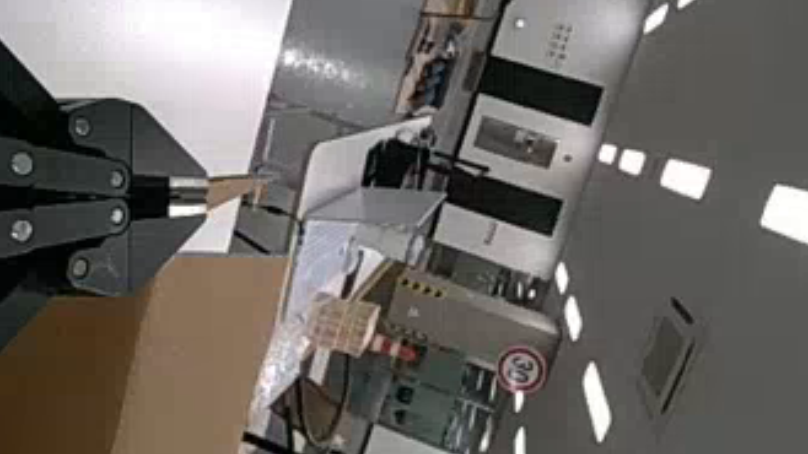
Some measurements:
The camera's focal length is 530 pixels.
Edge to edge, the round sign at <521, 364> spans 0.43 meters.
